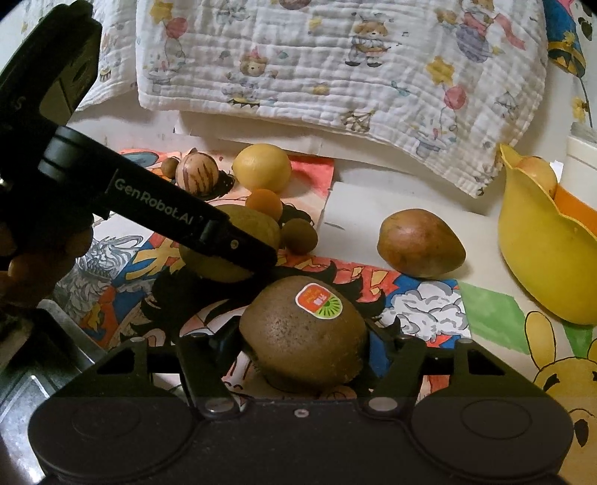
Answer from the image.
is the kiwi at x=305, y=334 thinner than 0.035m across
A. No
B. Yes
A
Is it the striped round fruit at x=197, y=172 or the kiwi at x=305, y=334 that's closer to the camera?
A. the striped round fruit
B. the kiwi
B
